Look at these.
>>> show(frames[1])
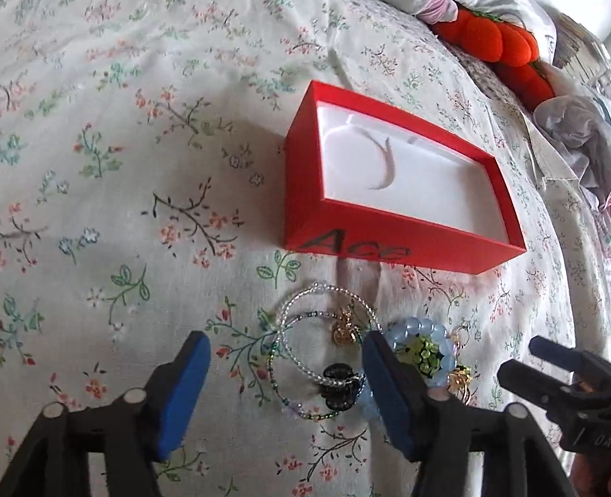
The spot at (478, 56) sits 0.579 metres from the camera.
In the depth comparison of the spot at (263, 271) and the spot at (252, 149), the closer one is the spot at (263, 271).
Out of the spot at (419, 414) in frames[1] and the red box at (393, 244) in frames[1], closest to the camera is the spot at (419, 414) in frames[1].
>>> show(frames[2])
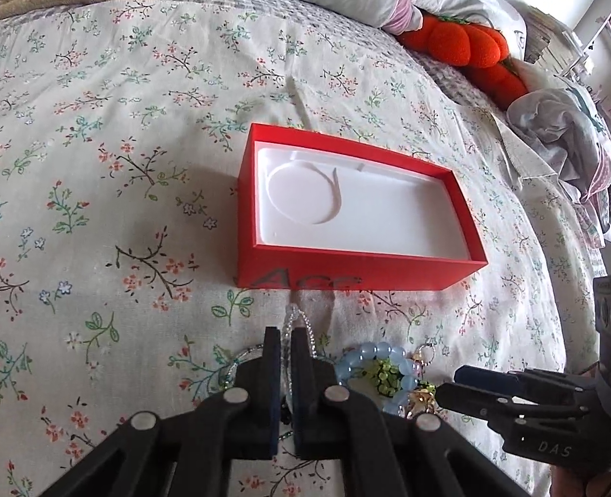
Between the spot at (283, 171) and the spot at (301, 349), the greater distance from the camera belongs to the spot at (283, 171).
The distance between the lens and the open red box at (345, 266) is 0.169 metres.
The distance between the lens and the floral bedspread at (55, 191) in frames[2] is 0.154 metres.
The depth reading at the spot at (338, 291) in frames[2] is 0.207 metres.
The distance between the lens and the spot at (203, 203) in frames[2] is 0.198 metres.
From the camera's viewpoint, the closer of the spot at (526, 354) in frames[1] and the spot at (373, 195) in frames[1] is the spot at (373, 195) in frames[1].
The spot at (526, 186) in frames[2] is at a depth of 0.453 metres.
